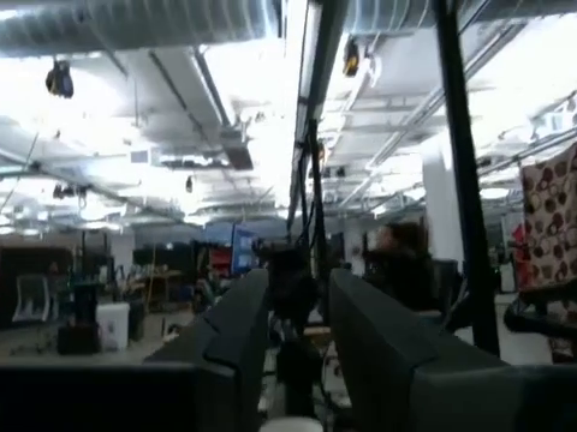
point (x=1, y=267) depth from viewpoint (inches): 172
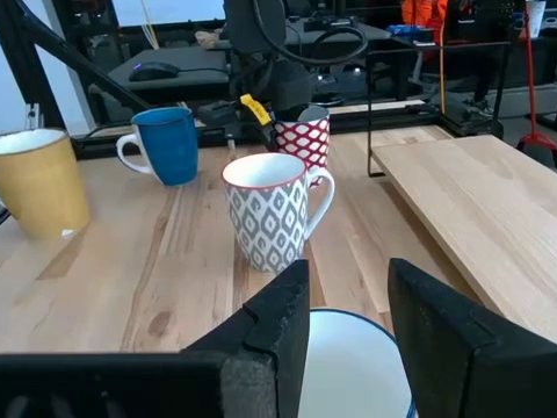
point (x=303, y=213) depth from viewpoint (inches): 15
